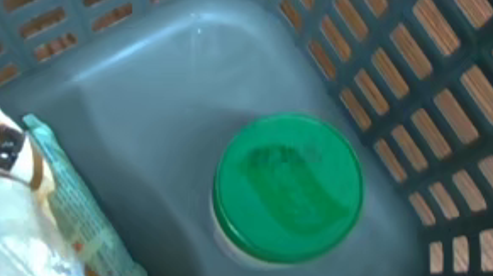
Operator: For a 5.3 inches opening, is the green-lidded jar narrow enough? (Y/N)
Robot: Y.
Operator: please estimate depth for the green-lidded jar
Use inches.
Robot: The camera is 9.5 inches from the green-lidded jar.
